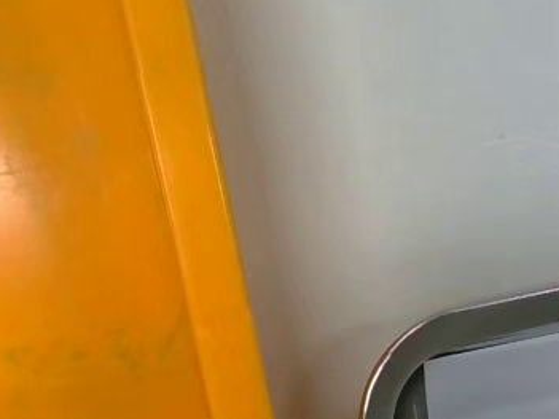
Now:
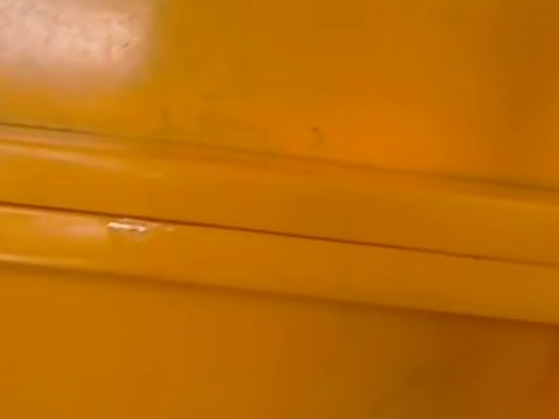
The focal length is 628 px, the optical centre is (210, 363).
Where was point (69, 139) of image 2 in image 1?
out of view
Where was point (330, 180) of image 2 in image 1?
out of view
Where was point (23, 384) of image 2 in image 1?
out of view
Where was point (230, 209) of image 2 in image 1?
out of view
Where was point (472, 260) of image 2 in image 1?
out of view
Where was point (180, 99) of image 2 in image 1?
out of view
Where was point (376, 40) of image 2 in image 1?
out of view
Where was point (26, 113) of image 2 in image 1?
out of view
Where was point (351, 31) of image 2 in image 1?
out of view
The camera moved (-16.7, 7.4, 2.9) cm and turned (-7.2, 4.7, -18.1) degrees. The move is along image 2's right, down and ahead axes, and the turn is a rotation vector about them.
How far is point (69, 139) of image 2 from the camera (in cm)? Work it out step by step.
Match in image 1: out of view, so can't triangulate
Depth by eye ~ 20.7 cm
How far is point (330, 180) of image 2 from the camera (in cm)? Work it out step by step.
Match in image 1: out of view, so can't triangulate
Depth by eye ~ 15.7 cm
